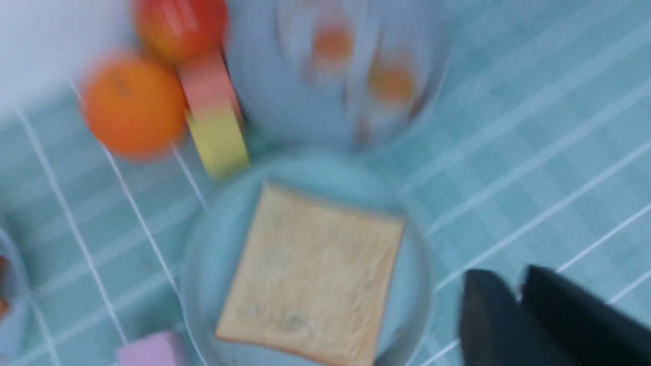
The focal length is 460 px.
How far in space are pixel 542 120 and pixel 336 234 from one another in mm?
227

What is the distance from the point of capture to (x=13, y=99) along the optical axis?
15.44 inches

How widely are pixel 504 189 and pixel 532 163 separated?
3.7 centimetres

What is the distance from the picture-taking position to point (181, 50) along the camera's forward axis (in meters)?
0.35

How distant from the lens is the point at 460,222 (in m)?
0.39

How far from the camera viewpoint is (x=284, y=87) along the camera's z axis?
415 mm

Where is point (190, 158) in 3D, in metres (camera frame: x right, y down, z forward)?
(-0.117, -0.026, 0.393)

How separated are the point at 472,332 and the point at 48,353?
1.154ft

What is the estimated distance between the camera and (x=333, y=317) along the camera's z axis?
1.078ft

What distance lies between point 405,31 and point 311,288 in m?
0.27

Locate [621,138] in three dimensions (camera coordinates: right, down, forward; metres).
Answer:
(0.267, -0.046, 0.420)

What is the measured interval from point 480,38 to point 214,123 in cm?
27.2

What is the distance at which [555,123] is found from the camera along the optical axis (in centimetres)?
42.3

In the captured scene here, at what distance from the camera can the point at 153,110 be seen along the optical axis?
347mm

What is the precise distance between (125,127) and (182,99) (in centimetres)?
4.8

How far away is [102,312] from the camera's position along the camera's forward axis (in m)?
0.35

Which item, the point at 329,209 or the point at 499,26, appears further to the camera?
the point at 499,26

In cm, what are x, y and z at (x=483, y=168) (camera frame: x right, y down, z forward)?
(13.7, -1.8, 40.7)

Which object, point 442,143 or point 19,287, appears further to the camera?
point 442,143

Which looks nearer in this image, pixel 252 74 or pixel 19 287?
pixel 19 287

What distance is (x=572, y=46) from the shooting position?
451 millimetres
